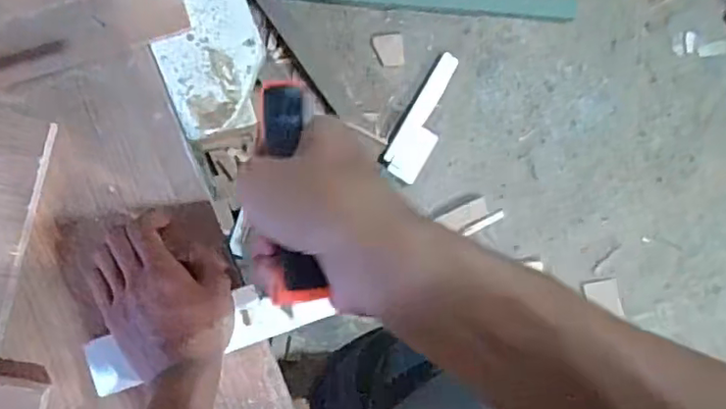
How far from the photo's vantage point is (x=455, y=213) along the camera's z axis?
1293mm

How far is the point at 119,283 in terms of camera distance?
0.46 m

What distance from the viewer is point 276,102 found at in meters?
0.31

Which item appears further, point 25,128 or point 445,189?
point 445,189

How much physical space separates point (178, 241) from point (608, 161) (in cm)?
111.1

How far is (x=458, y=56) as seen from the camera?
1.28 m

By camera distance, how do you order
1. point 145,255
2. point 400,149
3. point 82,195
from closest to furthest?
point 145,255, point 82,195, point 400,149

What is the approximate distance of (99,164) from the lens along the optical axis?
0.49 metres

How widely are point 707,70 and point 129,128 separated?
1.29m

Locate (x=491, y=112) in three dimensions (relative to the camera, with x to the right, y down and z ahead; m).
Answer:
(0.273, -0.197, 1.294)

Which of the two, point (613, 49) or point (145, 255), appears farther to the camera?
point (613, 49)

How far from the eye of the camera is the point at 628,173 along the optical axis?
135.2cm

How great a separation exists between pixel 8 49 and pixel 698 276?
1.39m

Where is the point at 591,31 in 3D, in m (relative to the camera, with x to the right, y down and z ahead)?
(0.497, -0.376, 1.319)

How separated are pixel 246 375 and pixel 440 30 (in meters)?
0.96

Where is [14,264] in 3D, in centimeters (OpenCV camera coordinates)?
(-27.6, 4.7, 47.6)

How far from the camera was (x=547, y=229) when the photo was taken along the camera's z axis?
132.8 cm

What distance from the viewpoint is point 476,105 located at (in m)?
1.29

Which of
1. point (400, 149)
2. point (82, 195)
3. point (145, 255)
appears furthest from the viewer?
point (400, 149)

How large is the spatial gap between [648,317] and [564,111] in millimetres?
486

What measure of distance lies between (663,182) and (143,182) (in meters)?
1.21

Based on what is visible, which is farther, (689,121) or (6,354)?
(689,121)

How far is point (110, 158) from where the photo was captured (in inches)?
19.55
